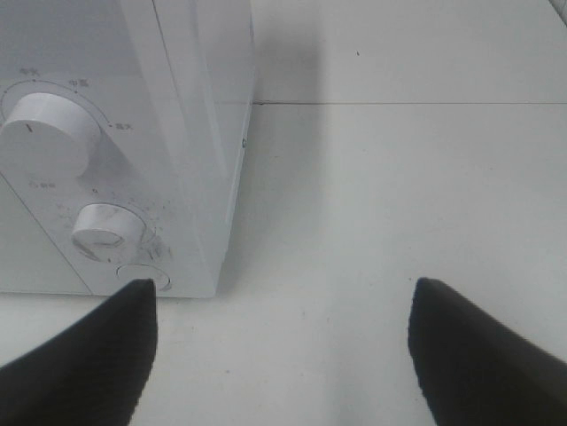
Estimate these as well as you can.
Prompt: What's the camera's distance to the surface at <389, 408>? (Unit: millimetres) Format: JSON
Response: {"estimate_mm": 290}

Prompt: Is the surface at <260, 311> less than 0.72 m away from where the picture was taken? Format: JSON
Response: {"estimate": true}

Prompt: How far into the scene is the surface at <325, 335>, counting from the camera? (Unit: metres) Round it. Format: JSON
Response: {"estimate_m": 0.32}

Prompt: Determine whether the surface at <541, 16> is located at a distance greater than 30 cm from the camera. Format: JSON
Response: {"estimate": true}

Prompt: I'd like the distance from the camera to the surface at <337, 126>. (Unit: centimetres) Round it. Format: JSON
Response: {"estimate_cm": 47}

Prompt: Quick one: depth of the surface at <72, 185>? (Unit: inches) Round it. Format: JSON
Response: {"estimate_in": 9}

